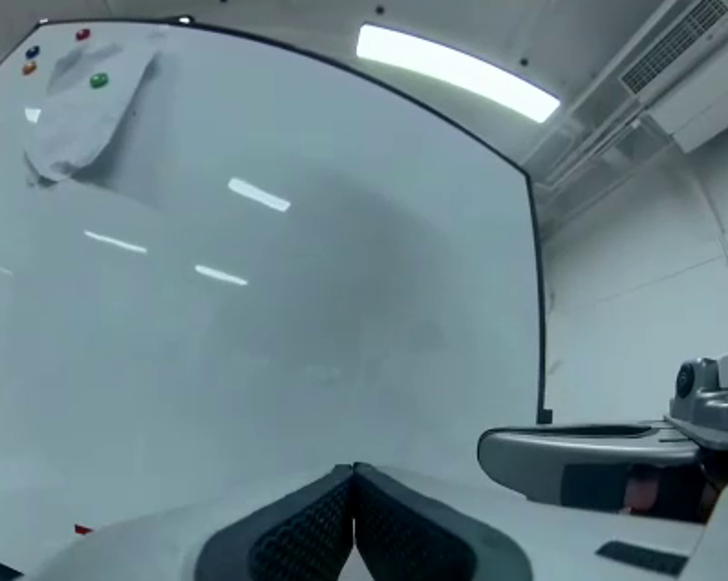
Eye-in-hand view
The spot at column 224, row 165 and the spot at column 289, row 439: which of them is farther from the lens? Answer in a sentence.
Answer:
The spot at column 224, row 165 is farther.
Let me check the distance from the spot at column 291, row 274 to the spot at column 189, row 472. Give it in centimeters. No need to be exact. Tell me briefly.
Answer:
roughly 26 cm
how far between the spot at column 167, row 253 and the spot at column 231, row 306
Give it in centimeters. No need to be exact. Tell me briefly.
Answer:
About 10 cm apart.
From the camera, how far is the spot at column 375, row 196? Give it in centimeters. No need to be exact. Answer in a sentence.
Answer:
I'd say 42 cm.
